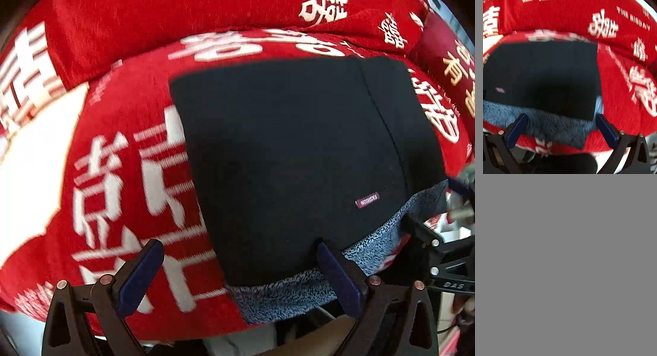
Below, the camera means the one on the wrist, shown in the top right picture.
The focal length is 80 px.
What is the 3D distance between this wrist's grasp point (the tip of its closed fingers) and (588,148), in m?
0.096

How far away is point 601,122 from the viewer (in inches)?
3.47

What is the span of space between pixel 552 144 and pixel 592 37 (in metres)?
0.510

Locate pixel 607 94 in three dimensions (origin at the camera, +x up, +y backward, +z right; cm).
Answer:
(-1.7, -18.4, 9.0)

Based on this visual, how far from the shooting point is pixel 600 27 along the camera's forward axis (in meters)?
0.340

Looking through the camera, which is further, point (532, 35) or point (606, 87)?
point (532, 35)

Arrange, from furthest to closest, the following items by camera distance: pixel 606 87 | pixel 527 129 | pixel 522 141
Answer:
pixel 606 87 → pixel 522 141 → pixel 527 129

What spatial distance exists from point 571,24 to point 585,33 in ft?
0.308

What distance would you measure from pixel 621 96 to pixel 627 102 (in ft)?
0.093

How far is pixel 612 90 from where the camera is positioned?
19.5cm

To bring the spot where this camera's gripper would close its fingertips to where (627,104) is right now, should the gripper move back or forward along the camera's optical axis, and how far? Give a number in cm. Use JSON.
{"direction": "forward", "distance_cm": 6.1}

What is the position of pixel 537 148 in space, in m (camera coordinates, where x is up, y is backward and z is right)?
(-0.121, -0.119, -0.062)

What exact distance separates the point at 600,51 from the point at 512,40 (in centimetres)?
40.7

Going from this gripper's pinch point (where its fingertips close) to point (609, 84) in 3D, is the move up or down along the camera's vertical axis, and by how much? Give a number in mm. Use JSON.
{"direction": "up", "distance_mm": 50}

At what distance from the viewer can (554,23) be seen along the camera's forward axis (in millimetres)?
343

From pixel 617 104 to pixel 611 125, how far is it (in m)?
0.128

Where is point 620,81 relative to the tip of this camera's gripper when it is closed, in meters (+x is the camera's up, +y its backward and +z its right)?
(0.062, -0.097, 0.171)

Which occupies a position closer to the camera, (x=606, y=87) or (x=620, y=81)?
(x=606, y=87)

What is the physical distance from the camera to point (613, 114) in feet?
0.538

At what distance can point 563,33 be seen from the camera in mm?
372

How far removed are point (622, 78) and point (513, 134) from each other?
11.90 inches

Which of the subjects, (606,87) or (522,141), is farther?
(606,87)

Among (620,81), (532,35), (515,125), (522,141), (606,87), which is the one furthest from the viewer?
(532,35)

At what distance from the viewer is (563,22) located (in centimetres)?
33.9

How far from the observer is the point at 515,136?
0.057 meters

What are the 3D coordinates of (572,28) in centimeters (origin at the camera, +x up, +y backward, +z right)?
(32.2, -36.9, 2.5)

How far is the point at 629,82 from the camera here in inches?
9.64
